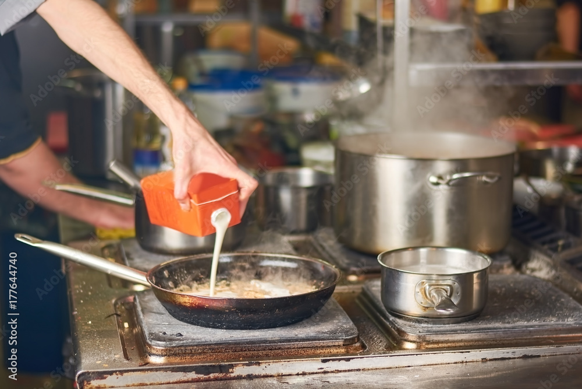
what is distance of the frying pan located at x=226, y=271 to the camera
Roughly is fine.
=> 6 ft
